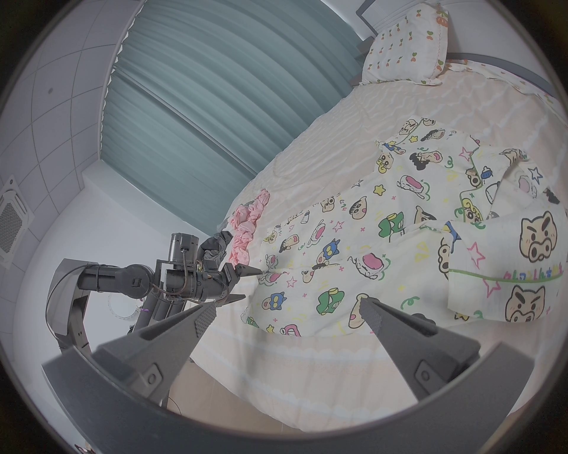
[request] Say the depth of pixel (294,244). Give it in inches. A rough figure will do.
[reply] 14 in.
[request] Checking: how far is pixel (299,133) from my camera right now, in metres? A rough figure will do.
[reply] 1.32 m.
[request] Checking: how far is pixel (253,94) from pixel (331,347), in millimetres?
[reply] 1672 mm.
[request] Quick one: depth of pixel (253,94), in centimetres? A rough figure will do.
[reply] 109 cm.
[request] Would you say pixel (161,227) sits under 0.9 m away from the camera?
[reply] Nope.
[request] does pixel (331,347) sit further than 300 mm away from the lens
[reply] Nope.
